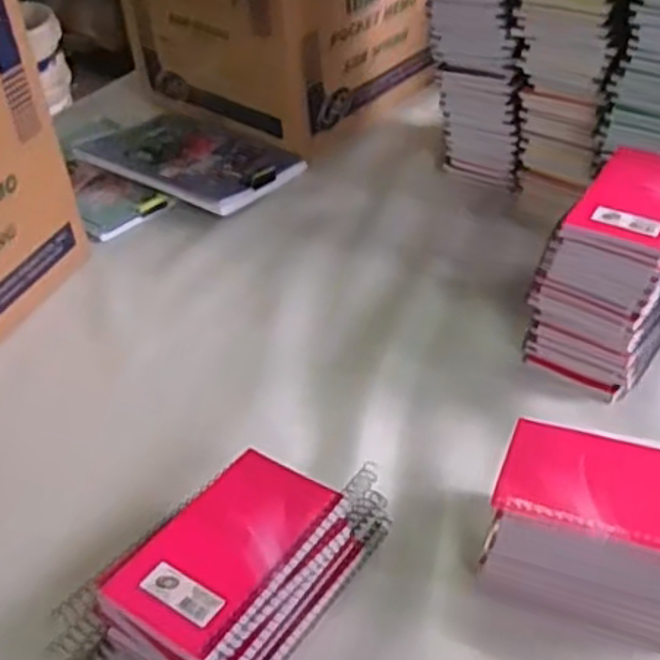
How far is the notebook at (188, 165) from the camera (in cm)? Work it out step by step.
Opposite edges: (72, 152), (305, 168)
Actual size ≈ 26.9 cm
Size in pixels = √((305 − 72)² + (168 − 152)²) = 234 px
Focal length ≈ 850 px
Distance = focal length × actual size / size in pixels = 850 × 26.9 / 234 = 97.7 cm
